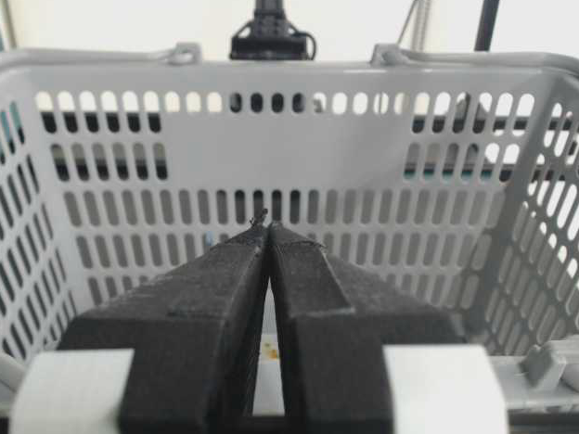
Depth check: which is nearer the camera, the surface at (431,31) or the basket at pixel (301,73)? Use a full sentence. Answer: From the camera's viewpoint, the closer of the surface at (431,31) and the basket at pixel (301,73) is the basket at pixel (301,73).
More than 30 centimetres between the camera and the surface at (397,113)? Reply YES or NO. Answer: YES
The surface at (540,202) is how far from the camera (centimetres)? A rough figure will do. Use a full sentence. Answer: Along the camera's viewing axis, the surface at (540,202) is 48 centimetres out.
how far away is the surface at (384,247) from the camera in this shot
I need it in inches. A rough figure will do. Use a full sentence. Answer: Measured from the camera, the surface at (384,247) is 21 inches away.
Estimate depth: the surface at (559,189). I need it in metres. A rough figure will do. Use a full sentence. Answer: Seen from the camera, the surface at (559,189) lies at a depth of 0.46 metres.
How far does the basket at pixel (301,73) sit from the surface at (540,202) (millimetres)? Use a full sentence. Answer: The 3D distance between the surface at (540,202) and the basket at pixel (301,73) comes to 219 millimetres.
